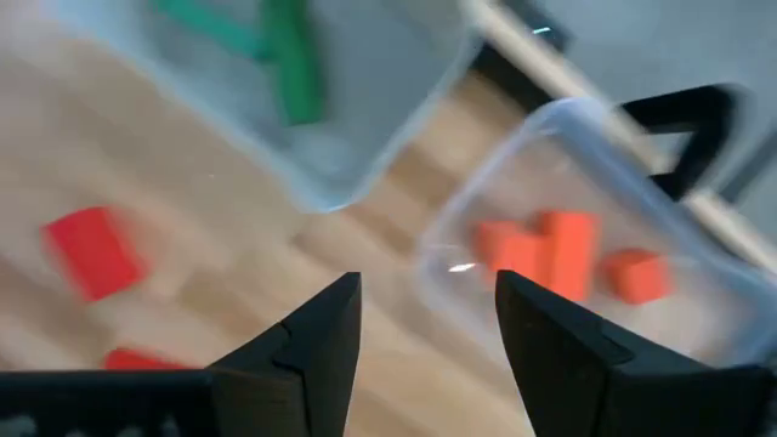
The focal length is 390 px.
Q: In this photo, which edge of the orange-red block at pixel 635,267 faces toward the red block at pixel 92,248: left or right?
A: Left.
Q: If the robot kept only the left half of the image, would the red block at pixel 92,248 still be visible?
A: Yes.
